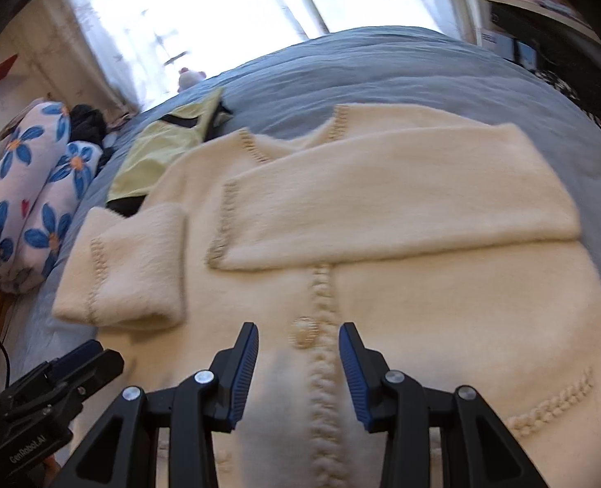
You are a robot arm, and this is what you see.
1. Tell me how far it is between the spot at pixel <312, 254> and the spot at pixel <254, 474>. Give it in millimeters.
~161 millimeters.
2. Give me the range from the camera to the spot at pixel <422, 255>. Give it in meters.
~0.172 meters.
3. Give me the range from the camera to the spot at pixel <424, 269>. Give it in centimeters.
~16.5 centimeters.
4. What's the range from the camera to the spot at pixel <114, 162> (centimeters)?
~66.6 centimeters.
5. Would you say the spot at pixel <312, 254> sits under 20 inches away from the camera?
Yes.
